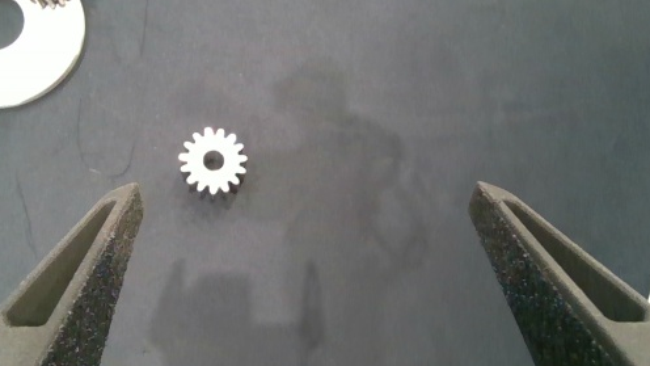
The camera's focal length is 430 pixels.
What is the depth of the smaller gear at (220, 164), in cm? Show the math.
Actual size ≈ 4.6 cm
Opposite edges: (185, 147), (241, 175)
Size in pixels = sqrt((241 - 185)^2 + (175 - 147)^2) = 63 px
Depth = focal length * actual size / size in pixels = 430 * 4.6 / 63 = 31.4 cm
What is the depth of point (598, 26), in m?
0.397
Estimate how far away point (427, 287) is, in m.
0.349
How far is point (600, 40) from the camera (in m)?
0.396
